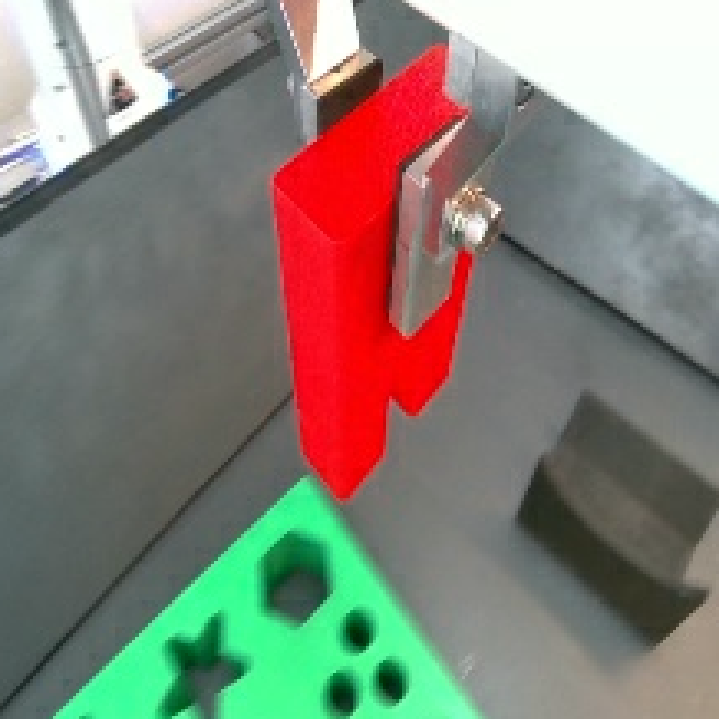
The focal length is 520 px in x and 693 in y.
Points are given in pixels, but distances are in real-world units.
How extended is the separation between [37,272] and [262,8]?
0.770 meters

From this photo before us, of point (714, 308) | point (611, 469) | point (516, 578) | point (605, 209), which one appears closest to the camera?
point (516, 578)

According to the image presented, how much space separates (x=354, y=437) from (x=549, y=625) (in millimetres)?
293

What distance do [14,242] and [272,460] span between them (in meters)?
0.237

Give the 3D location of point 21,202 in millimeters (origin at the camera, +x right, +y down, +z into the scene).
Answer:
(-262, -91, 389)

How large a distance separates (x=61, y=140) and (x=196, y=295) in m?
0.252

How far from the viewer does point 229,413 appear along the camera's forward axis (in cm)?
45.6

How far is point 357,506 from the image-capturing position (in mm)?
441

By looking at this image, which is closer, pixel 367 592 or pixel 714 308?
pixel 367 592

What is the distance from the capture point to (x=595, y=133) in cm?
55.9

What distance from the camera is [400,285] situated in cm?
13.2

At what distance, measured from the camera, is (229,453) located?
17.95 inches

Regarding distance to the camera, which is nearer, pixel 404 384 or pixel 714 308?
pixel 404 384

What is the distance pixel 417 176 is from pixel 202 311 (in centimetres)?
36.3

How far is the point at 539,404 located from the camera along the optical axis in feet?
1.627

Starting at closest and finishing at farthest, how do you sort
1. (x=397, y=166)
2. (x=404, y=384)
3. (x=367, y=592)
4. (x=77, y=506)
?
(x=397, y=166)
(x=404, y=384)
(x=367, y=592)
(x=77, y=506)

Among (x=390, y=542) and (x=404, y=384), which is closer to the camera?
(x=404, y=384)

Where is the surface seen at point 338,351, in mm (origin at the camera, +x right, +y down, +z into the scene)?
(-6, -2, 144)

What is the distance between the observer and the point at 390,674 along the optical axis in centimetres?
34.3

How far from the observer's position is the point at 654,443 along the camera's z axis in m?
0.433

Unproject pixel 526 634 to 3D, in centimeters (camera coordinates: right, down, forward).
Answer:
(12.6, 15.6, 39.1)

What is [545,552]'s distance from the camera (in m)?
0.423

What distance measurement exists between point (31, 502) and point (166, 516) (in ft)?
0.326
